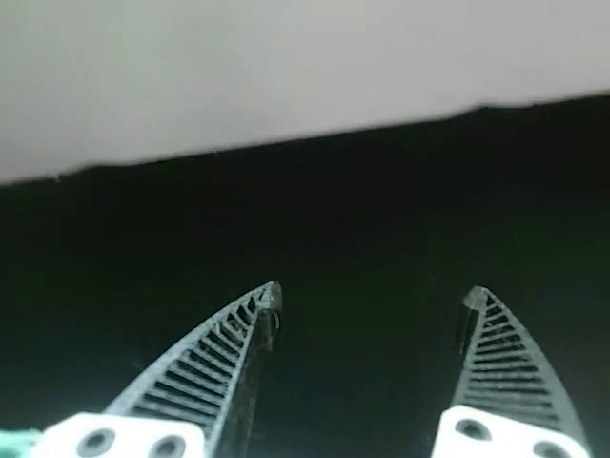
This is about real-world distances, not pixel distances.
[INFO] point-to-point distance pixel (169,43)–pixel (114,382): 261 mm.
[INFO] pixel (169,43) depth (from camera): 304 mm.
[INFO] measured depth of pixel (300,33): 300 mm.
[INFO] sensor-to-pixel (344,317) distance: 328 mm.
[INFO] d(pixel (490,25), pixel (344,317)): 229 mm.
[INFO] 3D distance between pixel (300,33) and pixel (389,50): 66 mm.
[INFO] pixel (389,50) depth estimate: 314 mm.
